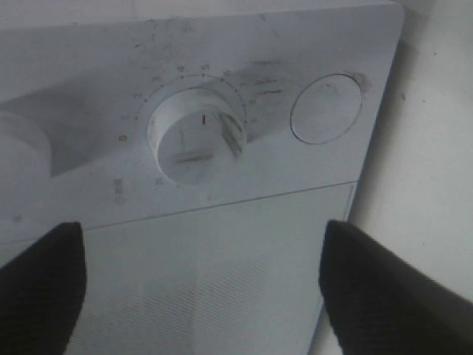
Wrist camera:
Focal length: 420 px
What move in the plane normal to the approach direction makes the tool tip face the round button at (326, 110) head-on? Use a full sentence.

The in-plane displacement between the gripper axis and the round button at (326, 110) amounts to 0.058 m right and 0.017 m up.

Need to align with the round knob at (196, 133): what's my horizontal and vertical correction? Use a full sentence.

To line the gripper up with the round knob at (196, 133), it should move 0.001 m left and 0.018 m up.

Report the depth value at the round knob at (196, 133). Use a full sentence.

The round knob at (196, 133) sits 0.160 m from the camera.

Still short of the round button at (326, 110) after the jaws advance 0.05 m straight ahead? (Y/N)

Y.

